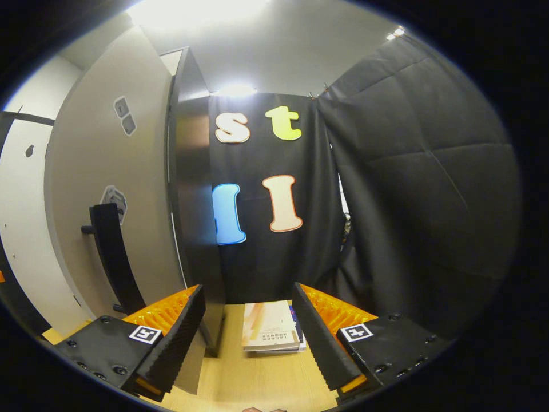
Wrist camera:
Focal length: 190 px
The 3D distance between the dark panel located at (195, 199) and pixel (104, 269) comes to 33.3 cm.
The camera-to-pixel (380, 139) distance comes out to 56.8 cm.
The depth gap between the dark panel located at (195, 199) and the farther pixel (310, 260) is 52.3 cm.
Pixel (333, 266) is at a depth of 94.6 cm.
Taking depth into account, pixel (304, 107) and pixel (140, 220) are 114.0 cm apart.
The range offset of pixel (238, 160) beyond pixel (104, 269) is 77.1 cm.
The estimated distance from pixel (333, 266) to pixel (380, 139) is 77.3 cm.
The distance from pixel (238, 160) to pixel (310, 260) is 69.3 cm.
